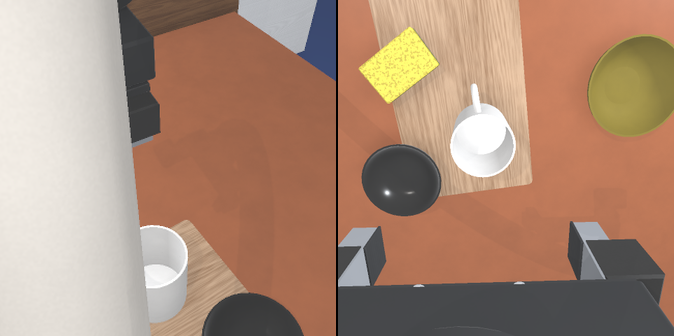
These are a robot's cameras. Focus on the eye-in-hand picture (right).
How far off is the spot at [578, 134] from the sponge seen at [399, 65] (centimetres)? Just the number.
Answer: 31.7
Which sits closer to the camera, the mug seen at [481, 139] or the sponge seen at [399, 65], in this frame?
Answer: sponge
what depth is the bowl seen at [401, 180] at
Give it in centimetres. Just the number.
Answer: 52.5
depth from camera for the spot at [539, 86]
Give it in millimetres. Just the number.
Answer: 500
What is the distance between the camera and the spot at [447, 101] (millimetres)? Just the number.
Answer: 491
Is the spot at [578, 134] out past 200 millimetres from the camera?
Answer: Yes
